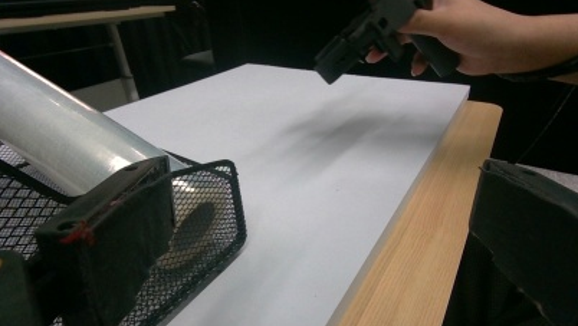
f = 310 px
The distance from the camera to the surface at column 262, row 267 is 21.4 cm.
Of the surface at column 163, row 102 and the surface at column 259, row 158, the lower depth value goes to the surface at column 259, row 158.
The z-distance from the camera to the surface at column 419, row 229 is 25.8 cm.
